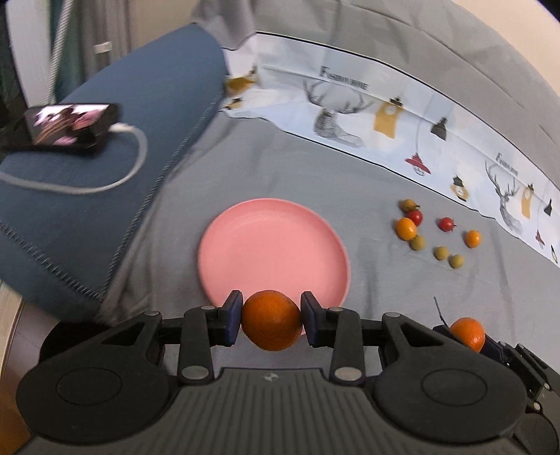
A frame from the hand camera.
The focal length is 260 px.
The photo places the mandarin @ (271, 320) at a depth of 12.4 cm.
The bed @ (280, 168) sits 44.9 cm from the camera.
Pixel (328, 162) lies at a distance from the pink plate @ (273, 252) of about 23.4 cm.
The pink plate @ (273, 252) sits 35.4 cm from the camera.
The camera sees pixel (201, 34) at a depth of 42.5 cm.
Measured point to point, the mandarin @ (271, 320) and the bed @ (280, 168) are 36.1 cm apart.
